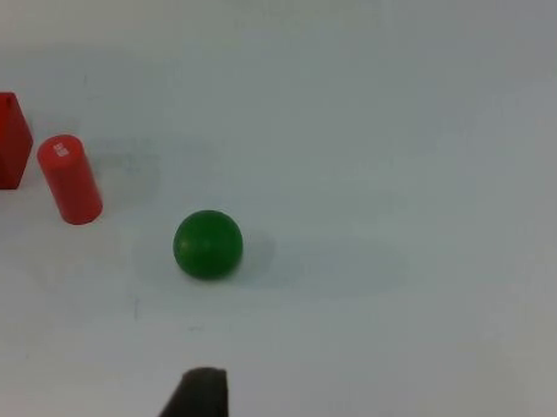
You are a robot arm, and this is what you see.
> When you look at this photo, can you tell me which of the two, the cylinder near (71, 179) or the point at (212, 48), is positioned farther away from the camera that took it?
The point at (212, 48).
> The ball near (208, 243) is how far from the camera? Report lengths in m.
0.447 m.
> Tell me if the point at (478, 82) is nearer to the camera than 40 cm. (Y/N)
N.
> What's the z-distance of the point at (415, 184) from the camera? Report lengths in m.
0.518 m.
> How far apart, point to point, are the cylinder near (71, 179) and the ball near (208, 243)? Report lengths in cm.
9.9 cm.
